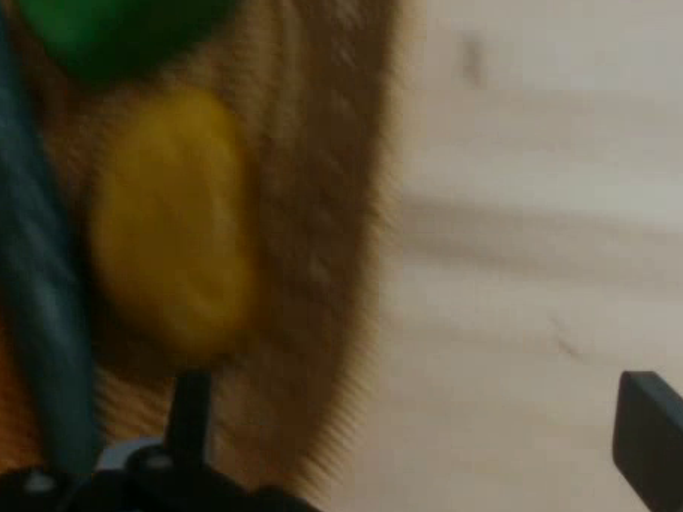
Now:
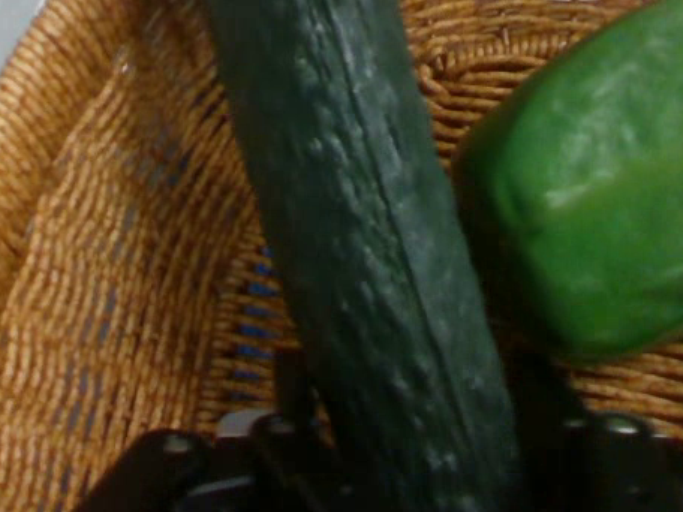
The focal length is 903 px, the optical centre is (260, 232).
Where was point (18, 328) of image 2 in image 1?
out of view
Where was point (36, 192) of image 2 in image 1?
out of view
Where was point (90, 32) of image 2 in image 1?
out of view
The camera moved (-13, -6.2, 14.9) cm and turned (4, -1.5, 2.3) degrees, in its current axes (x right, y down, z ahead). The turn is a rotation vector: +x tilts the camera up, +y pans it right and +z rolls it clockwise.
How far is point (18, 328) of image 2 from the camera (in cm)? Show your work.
In image 1: out of view, so can't triangulate
Depth: about 19.5 cm
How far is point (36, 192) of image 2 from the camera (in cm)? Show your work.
In image 1: out of view, so can't triangulate
Depth: about 19.8 cm
